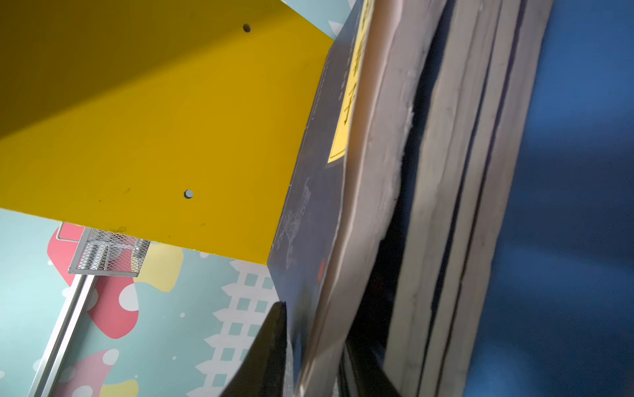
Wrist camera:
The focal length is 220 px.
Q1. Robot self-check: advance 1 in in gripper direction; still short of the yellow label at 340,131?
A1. Yes

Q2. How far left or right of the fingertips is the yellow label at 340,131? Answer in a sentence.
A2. The lateral offset of the yellow label at 340,131 from the gripper fingertips is 14 mm right.

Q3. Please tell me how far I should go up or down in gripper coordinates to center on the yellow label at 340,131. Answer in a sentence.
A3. The TCP, moving up or down in the gripper's own frame to center on the yellow label at 340,131, needs to go 63 mm up.

